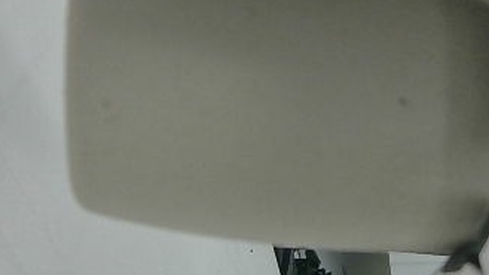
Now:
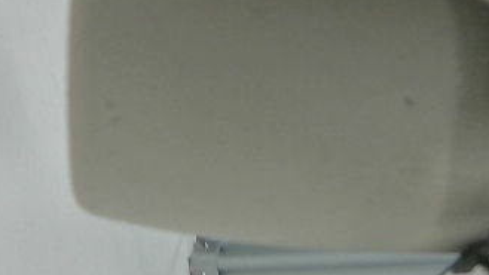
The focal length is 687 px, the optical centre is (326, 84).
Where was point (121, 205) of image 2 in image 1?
moved
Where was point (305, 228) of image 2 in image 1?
moved
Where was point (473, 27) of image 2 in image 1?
moved
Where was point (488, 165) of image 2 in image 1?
moved
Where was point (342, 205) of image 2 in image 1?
moved
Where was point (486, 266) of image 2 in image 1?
on the gripper
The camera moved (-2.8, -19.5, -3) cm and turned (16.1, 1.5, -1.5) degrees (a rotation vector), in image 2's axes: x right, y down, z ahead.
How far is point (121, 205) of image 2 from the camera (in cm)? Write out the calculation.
In image 1: it moved, so can't triangulate
Estimated depth ≈ 11.0 cm
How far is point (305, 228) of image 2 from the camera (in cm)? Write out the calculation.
In image 1: it moved, so can't triangulate
Estimated depth ≈ 10.5 cm
